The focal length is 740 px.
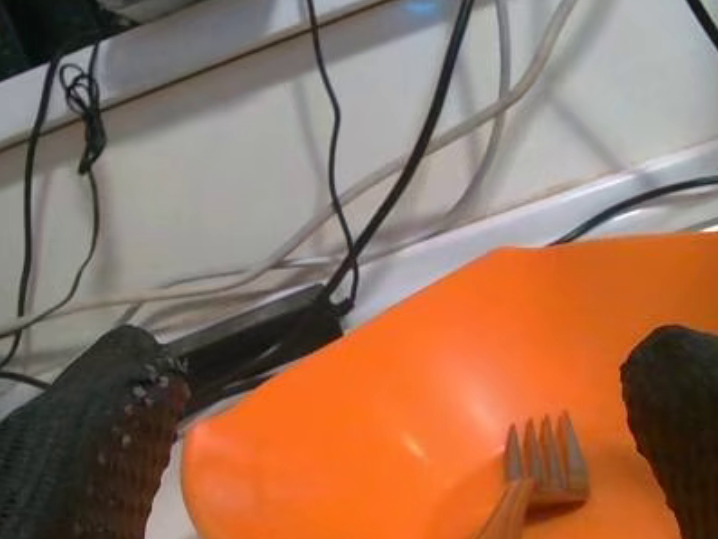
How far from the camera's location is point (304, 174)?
52.8 centimetres

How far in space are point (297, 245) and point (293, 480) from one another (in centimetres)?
29.4

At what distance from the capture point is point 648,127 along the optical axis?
1.714 feet

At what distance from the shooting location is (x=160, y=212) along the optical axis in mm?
538

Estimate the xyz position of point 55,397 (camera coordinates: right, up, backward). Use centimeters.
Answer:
(-3.3, -1.4, -7.8)

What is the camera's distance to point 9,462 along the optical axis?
0.07 meters

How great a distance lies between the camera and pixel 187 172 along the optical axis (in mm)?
531

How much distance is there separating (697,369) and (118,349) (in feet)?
0.23

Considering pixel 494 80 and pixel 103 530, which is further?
pixel 494 80

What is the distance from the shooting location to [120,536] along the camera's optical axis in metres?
0.07

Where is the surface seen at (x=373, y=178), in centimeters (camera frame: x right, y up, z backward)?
(0.9, 6.0, -49.3)

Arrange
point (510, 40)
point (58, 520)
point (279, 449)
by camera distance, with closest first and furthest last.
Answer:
1. point (58, 520)
2. point (279, 449)
3. point (510, 40)

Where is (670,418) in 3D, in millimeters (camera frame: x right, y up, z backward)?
(39, -19, -90)

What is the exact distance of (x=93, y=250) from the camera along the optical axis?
545 millimetres

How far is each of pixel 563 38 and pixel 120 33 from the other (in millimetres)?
298

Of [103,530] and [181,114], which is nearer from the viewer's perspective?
[103,530]

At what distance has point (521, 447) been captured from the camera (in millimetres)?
253

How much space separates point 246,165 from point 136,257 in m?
0.11

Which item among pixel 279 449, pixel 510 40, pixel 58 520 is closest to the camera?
pixel 58 520

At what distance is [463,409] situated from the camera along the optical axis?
0.27m

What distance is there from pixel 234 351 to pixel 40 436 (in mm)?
419

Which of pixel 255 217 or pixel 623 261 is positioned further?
pixel 255 217

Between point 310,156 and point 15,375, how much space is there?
0.853 feet
